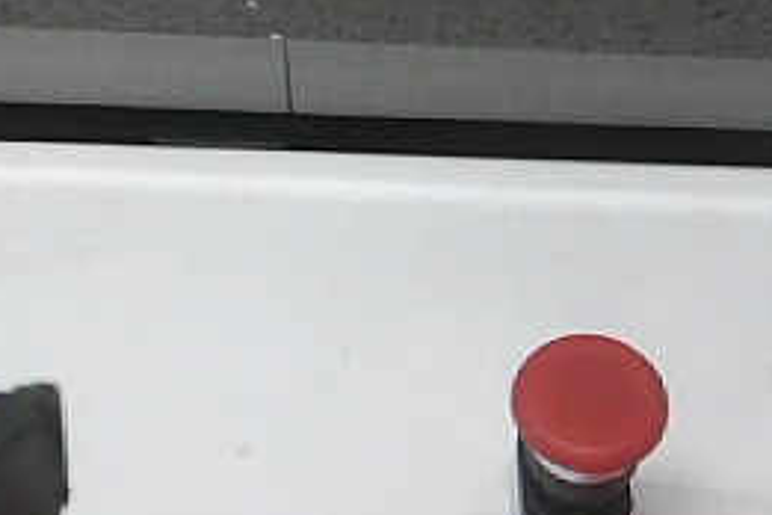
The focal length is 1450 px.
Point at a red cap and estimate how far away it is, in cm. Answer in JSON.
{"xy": [584, 398], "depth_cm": 35.5}
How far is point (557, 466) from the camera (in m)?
0.350
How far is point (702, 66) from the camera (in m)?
0.484
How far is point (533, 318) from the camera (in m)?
0.465
